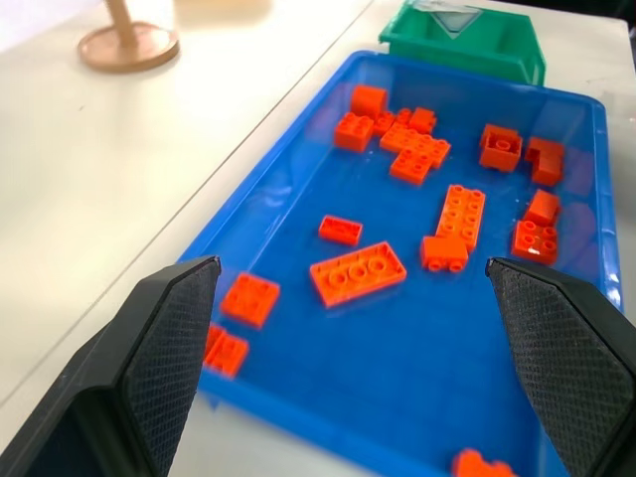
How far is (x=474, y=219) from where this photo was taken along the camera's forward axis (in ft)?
0.992

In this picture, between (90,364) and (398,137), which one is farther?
(398,137)

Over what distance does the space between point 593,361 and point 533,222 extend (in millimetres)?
278

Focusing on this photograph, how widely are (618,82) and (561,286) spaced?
0.583m

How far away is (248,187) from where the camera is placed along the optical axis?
25.8 cm

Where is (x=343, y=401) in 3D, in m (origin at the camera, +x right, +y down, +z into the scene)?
(0.016, 0.095, 0.231)

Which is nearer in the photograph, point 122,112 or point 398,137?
point 398,137

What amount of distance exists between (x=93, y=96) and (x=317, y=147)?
0.293m

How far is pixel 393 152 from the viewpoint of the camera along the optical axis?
0.372 meters

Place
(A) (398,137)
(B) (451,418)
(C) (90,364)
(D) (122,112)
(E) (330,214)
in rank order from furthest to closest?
(D) (122,112)
(A) (398,137)
(E) (330,214)
(B) (451,418)
(C) (90,364)

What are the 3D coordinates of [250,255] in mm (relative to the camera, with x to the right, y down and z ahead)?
(-48, 10, 286)

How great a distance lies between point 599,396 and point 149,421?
2.84 inches

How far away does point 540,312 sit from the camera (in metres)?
0.078

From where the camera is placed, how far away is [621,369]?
0.057 m

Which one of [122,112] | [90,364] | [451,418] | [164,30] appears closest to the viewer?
[90,364]

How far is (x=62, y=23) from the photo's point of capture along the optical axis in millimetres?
573

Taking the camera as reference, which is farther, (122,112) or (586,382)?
(122,112)

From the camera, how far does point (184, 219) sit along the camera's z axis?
324mm

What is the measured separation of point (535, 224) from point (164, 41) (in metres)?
0.501

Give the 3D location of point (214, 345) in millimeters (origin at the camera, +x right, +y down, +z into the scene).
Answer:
(-61, 62, 234)

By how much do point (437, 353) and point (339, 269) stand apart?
0.084m

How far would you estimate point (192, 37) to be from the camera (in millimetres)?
554

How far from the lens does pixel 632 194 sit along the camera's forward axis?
347mm
